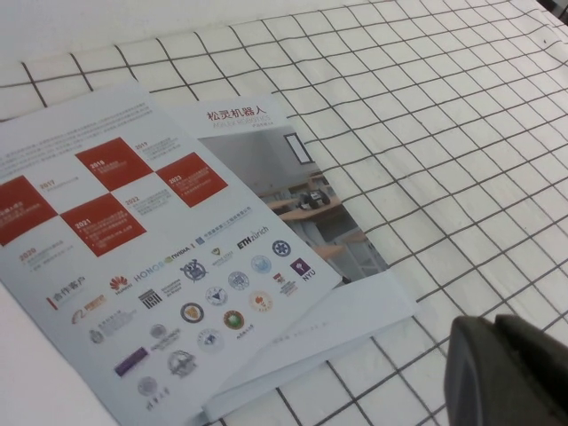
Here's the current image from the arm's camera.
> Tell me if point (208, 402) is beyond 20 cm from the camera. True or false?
True.
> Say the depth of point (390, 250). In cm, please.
50.8 cm.
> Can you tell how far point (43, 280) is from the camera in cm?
38.7 cm.
